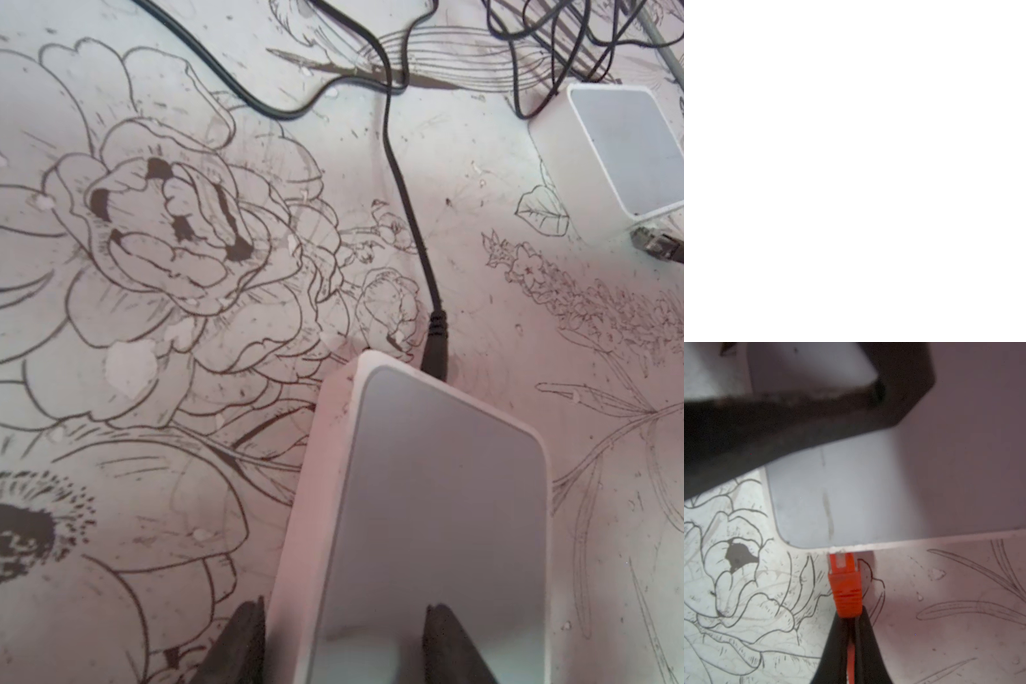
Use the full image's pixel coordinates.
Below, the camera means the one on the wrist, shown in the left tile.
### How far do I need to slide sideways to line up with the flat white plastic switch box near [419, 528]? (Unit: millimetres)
Close to 18 millimeters to the right.

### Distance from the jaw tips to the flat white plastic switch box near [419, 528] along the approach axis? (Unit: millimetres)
Something like 14 millimeters.

